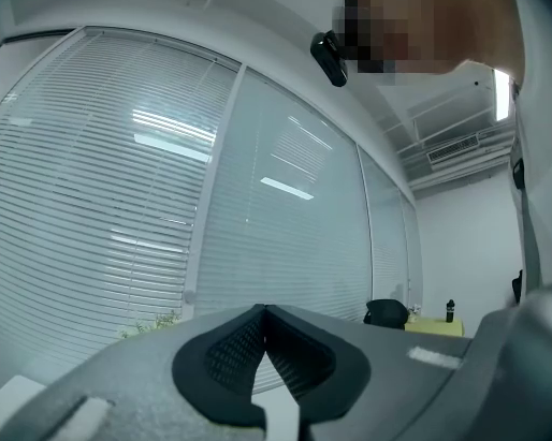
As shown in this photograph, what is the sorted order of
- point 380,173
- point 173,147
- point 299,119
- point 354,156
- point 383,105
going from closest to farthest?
1. point 173,147
2. point 299,119
3. point 354,156
4. point 380,173
5. point 383,105

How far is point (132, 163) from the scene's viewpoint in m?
0.381

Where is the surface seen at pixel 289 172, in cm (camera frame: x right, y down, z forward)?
(6.4, -22.4, 73.9)

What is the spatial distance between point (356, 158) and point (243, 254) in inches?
46.68

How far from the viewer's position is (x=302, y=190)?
75.8 cm

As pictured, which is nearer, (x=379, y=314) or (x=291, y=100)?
(x=379, y=314)

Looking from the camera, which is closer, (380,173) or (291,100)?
(291,100)

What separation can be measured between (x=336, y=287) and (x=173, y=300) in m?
0.707

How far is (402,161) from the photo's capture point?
2436mm

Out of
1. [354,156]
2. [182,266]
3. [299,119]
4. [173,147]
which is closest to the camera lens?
[182,266]

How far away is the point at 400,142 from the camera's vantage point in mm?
2256

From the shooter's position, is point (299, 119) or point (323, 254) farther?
point (299, 119)

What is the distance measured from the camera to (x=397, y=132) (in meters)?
2.114

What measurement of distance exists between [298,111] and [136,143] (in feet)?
2.969

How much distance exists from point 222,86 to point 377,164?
152.7 centimetres

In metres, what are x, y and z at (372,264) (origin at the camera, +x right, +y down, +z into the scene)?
(0.639, 0.283, 0.981)

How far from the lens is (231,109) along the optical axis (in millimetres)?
637

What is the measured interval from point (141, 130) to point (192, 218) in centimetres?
37.3

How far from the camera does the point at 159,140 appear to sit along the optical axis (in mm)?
444

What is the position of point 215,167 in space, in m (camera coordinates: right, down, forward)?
(-0.211, -0.189, 0.535)

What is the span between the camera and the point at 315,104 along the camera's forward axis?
40.59 inches

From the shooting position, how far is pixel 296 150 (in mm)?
812

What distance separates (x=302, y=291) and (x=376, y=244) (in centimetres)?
76.7
